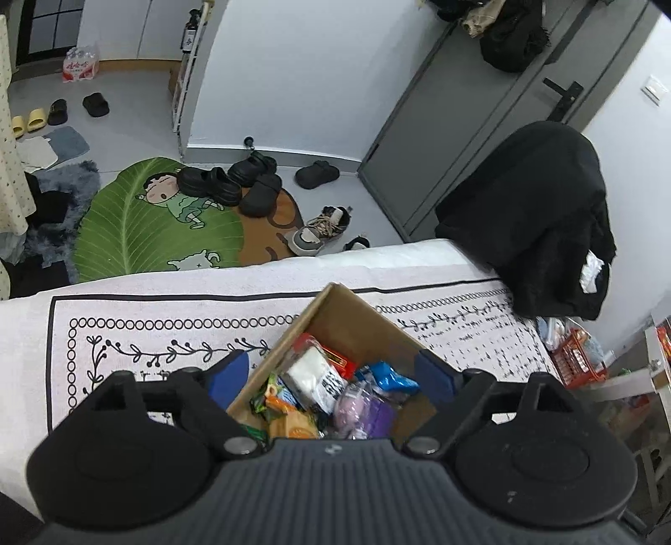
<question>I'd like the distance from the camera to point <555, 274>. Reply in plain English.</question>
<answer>Point <555, 274> appears at a camera distance of 52.8 cm.</answer>
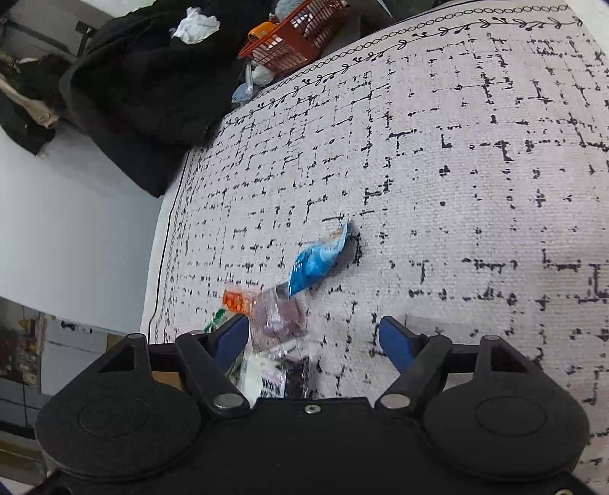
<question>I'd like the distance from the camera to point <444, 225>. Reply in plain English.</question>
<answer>Point <444, 225> appears at a camera distance of 16.3 cm.</answer>
